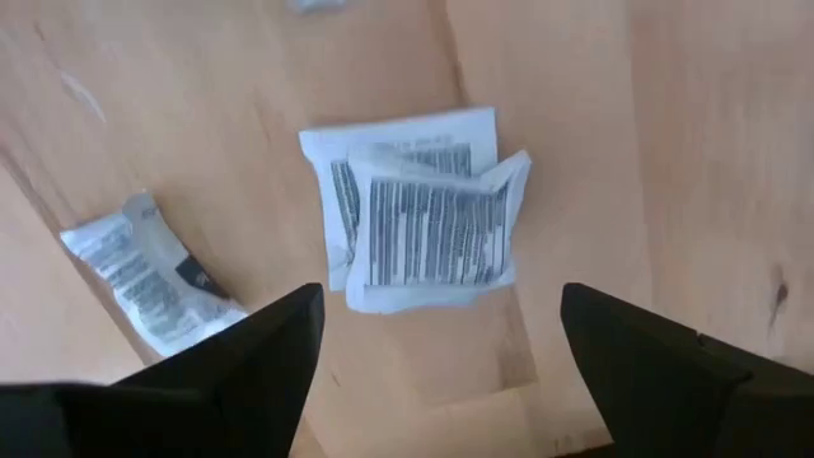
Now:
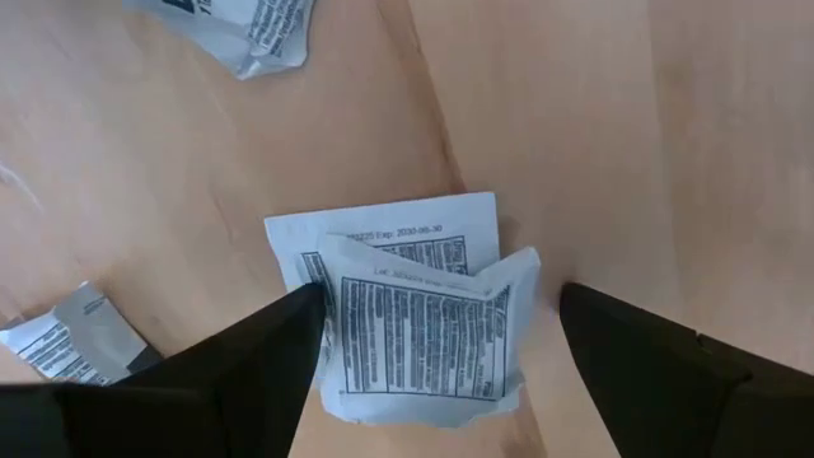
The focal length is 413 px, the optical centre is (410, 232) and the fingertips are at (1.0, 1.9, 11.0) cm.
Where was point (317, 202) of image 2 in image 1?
[346, 118]
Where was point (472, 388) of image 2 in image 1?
[476, 274]
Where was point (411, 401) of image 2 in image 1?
[424, 289]
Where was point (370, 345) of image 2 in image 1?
[393, 240]
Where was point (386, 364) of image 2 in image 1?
[405, 257]
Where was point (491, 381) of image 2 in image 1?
[492, 265]
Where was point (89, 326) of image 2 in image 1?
[146, 229]
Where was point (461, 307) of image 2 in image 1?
[470, 201]
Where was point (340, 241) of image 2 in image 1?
[368, 149]
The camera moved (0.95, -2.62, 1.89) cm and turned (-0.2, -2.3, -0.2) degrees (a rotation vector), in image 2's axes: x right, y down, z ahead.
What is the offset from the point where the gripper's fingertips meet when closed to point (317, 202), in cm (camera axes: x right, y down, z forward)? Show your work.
Same point in image 1: (346, 118)
Lens distortion: small
Corrected for the turn = (346, 118) rotated by (0.2, 2.3, 0.2) degrees = (363, 117)
Parallax in y = 117 - 202 = -85 px
Pixels from centre = 117 - 232 = -115 px
Depth = (focal length * move down - pixels from centre * move ahead) / parallax = (413 * (-2.62) - (-115) * 1.89) / (-85) = (-1082.06 - (-217.35)) / (-85) = -864.71 / (-85) = 10.2 cm
Right of the camera = (x - centre x) * depth / focal length = (317 - 410) * 10.2 / 413 = -2.3 cm
Down from the camera = (y - centre y) * depth / focal length = (202 - 232) * 10.2 / 413 = -0.7 cm
From the fingertips = (right, down, depth) - fingertips = (-2.3, -0.7, 10.2) - (1.0, 1.9, 11.0) = (-3.3, -2.6, -0.8) cm
Between the fingers? no
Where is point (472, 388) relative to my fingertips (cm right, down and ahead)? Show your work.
Same point in image 1: (476, 274)
Lens distortion: small
Corrected for the turn = (476, 274) rotated by (0.2, 2.3, 0.2) degrees = (493, 273)
Parallax in y = 273 - 388 = -115 px
Pixels from centre = 273 - 232 = 41 px
Depth = (focal length * move down - pixels from centre * move ahead) / parallax = (413 * (-2.62) - 41 * 1.89) / (-115) = (-1082.06 - 77.49) / (-115) = -1159.55 / (-115) = 10.1 cm
Right of the camera = (x - centre x) * depth / focal length = (472 - 410) * 10.1 / 413 = 1.5 cm
Down from the camera = (y - centre y) * depth / focal length = (388 - 232) * 10.1 / 413 = 3.8 cm
From the fingertips = (right, down, depth) - fingertips = (1.5, 3.8, 10.1) - (1.0, 1.9, 11.0) = (0.5, 1.9, -0.9) cm
Between the fingers? maybe
